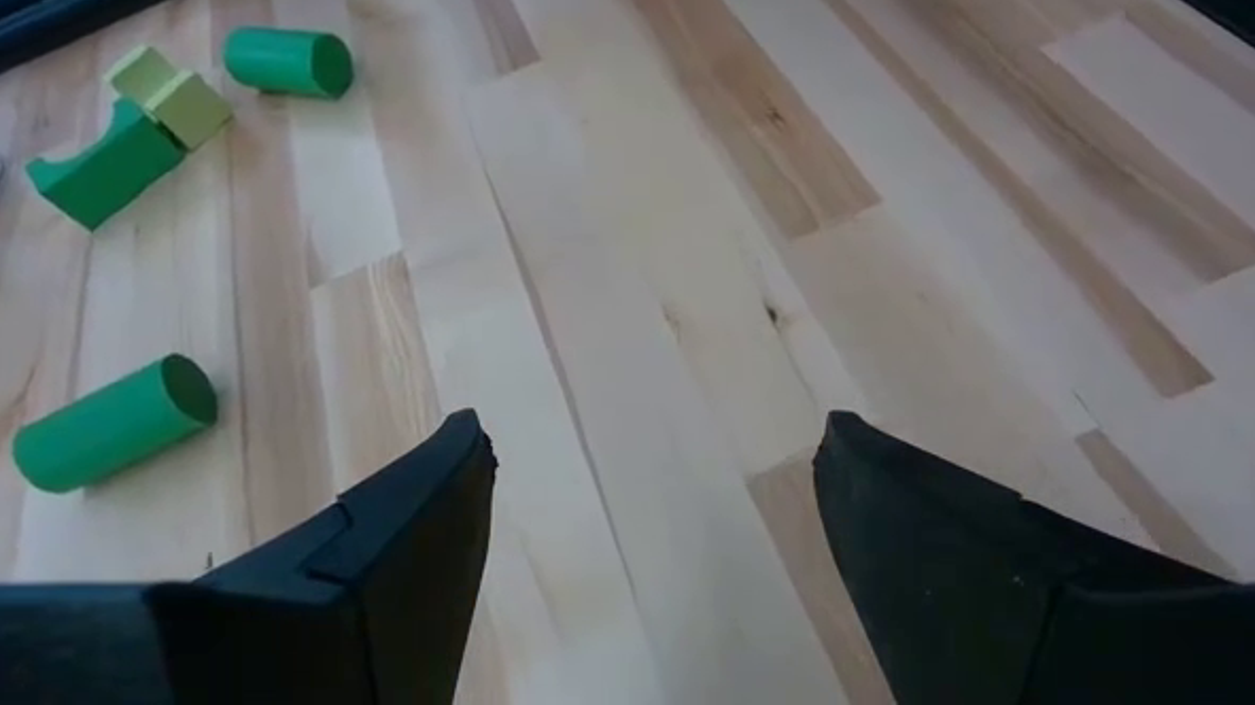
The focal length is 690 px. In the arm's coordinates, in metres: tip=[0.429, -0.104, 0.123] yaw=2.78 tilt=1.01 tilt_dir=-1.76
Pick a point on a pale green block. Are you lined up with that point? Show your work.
Pale green block: at (187, 107)
Spot straight below the gripper: (726, 617)
Error right in the picture ≈ -0.237 m
Error up in the picture ≈ 0.249 m
Picture right, in the arm's axes = (cos(yaw), sin(yaw)) = (cos(2.78), sin(2.78)) = (-0.935, 0.354)
Picture up, in the arm's axes = (-sin(yaw), cos(yaw)) = (-0.354, -0.935)
Move = error right × picture right + error up × picture up = -0.237 × (-0.935, 0.354) + 0.249 × (-0.354, -0.935) = (0.133, -0.317) m
New position = tip + move = (0.429, -0.104) + (0.133, -0.317) = (0.562, -0.421) m
Length of the move = √(0.133² + (-0.317)²) = 0.344 m
Lined up (within 0.02 m)? 0.344 ≥ 0.02, so no
